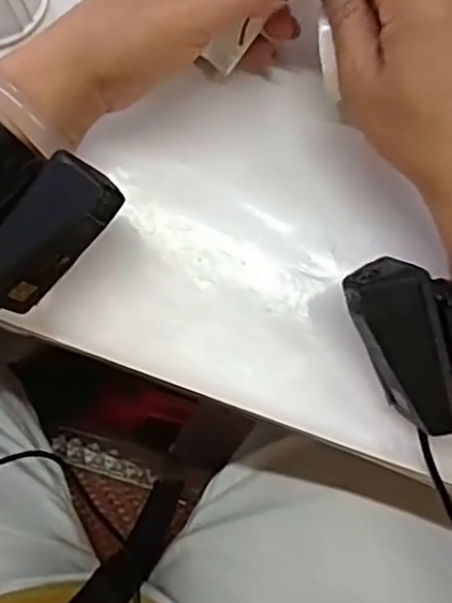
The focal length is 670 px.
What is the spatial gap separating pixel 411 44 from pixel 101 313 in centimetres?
18.4

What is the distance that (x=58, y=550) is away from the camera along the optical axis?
19.85 inches

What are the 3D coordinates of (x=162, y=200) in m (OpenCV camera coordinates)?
(-0.032, -0.051, 0.333)

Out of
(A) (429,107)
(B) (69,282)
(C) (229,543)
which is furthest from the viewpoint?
(C) (229,543)

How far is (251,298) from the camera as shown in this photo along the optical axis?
32.9cm

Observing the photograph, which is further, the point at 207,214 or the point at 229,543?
the point at 229,543

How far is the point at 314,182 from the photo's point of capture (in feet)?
1.104

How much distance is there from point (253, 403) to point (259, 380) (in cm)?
1.1

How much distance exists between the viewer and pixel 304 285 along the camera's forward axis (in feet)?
1.082

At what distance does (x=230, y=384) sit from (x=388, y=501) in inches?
7.33

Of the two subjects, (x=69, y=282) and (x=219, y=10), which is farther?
(x=69, y=282)

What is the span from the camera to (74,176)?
0.850 feet

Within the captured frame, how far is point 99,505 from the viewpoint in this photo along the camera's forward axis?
567 mm

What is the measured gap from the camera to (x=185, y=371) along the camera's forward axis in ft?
1.071

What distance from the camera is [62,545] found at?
0.508 meters

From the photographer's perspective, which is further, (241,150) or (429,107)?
(241,150)

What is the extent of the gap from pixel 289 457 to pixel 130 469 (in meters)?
0.155

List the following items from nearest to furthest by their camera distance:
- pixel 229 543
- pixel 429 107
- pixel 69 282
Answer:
pixel 429 107, pixel 69 282, pixel 229 543

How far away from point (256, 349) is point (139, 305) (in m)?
0.059

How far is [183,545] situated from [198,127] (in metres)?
0.300

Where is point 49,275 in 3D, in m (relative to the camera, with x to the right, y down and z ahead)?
(-0.074, -0.011, 0.281)

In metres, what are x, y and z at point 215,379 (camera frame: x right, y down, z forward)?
(-0.006, 0.035, 0.327)

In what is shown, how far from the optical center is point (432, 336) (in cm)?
27.9
